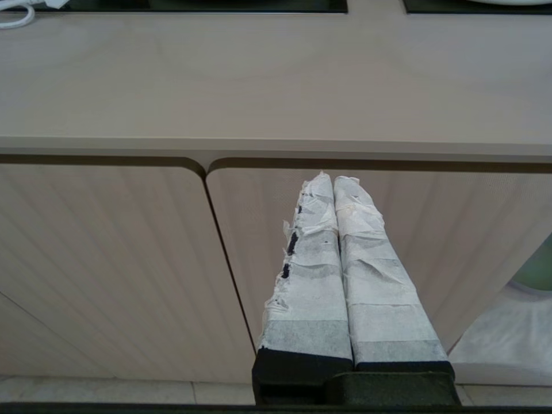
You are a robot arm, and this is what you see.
The real-world distance between point (493,118) and point (448,56) is approximately twelve centimetres.
Point (489,168) sits thirty-six centimetres from the camera.
In this image, the depth of point (186,63) is roughly forty-five centimetres.
Point (448,56) is at a depth of forty-three centimetres.
The depth of point (112,49) is forty-eight centimetres.
The distance between the lens and point (214,170) is thirty-nine centimetres.
Looking through the camera, point (493,118) is about thirty-six centimetres away.
The scene depth at point (547,278) is sixty-eight centimetres.
